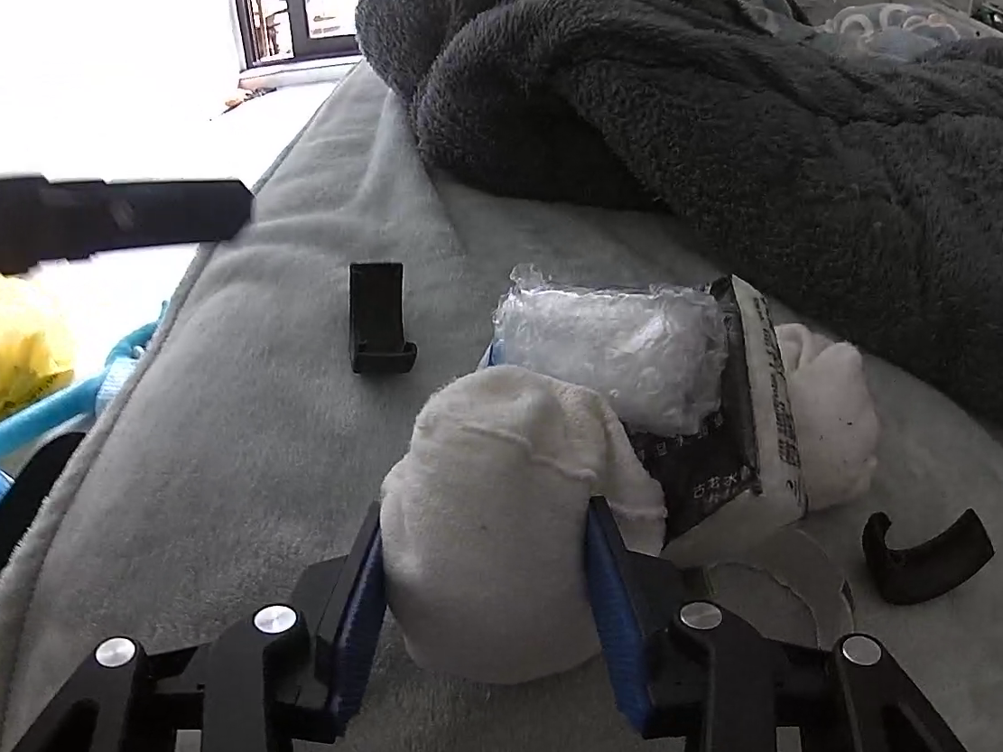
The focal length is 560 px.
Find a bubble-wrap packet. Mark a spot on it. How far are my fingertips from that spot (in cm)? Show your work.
Where the fingertips would meet: at (492, 521), depth ≈ 12.9 cm
Bubble-wrap packet: at (616, 348), depth ≈ 13.2 cm
Ahead = object depth - fingertip depth = 13.2 - 12.9 = 0.3 cm
Right of the fingertips ≈ 3.0 cm
Down from the fingertips ≈ -4.1 cm
Total distance = √(ahead² + right² + down²) = √(0.3² + 3.0² + (-4.1)²) = 5.1 cm
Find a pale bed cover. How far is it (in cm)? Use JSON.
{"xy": [273, 483], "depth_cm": 15.7}
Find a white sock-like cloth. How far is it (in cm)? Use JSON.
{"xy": [498, 474], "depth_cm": 10.5}
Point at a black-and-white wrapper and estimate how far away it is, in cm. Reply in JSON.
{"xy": [747, 429], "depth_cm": 12.4}
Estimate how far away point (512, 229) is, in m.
0.276
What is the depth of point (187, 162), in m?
1.437
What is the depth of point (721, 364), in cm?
13.6
